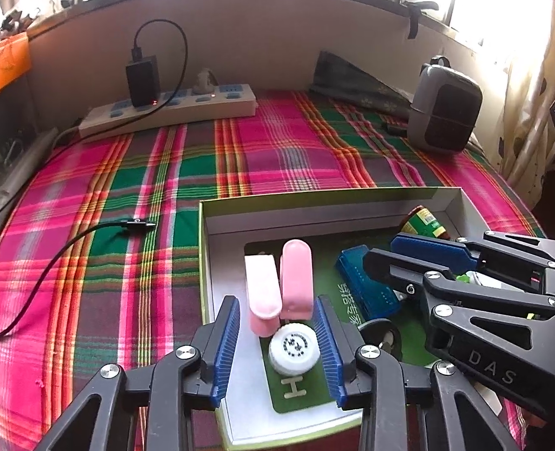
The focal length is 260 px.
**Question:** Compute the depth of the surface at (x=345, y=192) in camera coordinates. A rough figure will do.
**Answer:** The surface at (x=345, y=192) sits about 0.18 meters away.

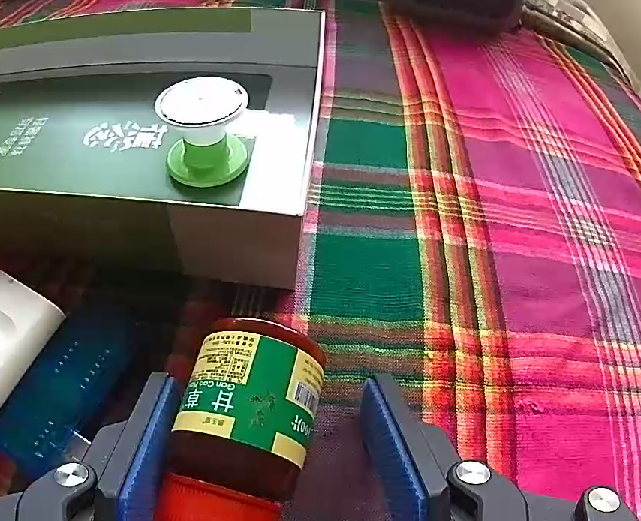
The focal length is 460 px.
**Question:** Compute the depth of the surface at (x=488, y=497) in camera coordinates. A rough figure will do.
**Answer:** The surface at (x=488, y=497) sits about 0.07 meters away.

